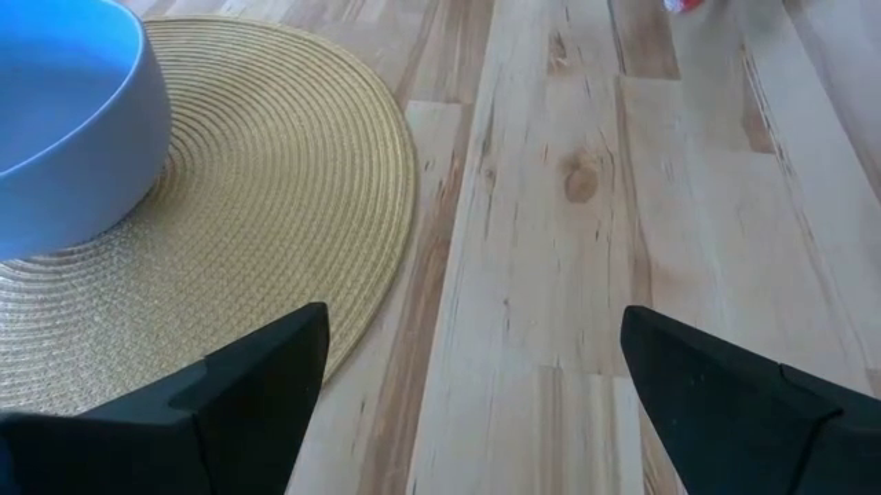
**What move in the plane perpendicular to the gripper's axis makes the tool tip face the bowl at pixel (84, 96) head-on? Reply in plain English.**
22 cm left and 5 cm up, then it's aligned.

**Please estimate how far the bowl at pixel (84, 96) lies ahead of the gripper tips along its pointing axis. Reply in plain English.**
About 17 cm.

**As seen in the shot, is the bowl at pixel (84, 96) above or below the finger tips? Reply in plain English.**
In the shot, the bowl at pixel (84, 96) is above the finger tips.

